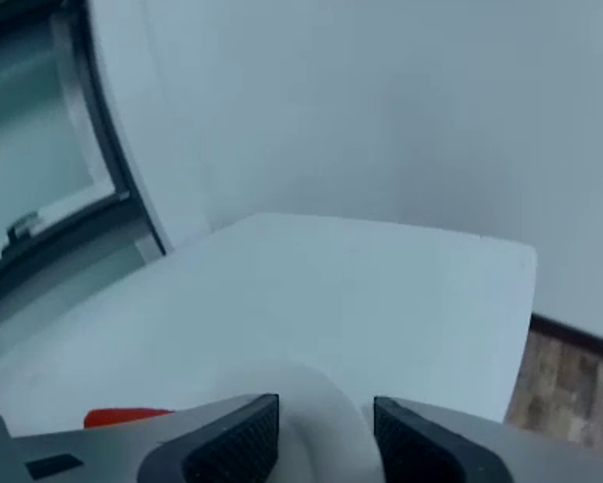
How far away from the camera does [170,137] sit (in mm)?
487

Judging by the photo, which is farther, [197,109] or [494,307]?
[197,109]

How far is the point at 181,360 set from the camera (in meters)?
0.173

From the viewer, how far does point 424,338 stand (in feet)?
0.447

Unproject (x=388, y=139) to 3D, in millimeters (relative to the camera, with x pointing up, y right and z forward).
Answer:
(471, 382, 1008)

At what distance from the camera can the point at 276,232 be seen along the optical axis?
1.423ft

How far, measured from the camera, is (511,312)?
0.429 ft

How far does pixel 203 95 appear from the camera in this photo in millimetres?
526

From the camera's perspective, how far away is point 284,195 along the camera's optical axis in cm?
71.5

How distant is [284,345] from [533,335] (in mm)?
1265

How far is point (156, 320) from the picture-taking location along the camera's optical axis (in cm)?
24.9

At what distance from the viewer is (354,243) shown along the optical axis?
30.8 cm

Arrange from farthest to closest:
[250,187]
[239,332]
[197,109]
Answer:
1. [250,187]
2. [197,109]
3. [239,332]

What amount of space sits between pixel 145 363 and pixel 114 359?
0.057 metres

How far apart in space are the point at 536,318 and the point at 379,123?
112.2 cm

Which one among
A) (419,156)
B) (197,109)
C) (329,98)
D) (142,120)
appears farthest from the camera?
(419,156)

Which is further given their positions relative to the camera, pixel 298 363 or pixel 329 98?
pixel 329 98

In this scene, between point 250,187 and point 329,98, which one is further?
point 329,98

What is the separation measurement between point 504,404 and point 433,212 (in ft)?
3.495

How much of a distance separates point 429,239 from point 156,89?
60.6 cm

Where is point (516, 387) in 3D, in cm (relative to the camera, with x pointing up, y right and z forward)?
(-52.4, 82.6, 57.7)

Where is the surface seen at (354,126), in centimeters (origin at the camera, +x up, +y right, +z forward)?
(44.4, 19.5, 87.1)

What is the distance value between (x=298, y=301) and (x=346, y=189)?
736mm
